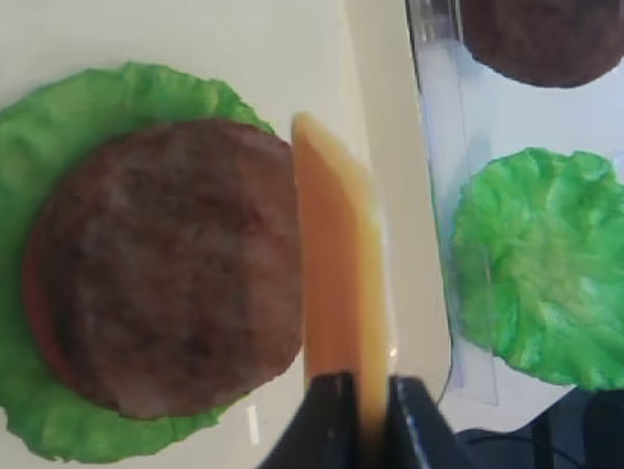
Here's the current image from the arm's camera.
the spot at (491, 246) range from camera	34.8 centimeters
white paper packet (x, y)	white paper packet not visible
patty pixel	(166, 270)
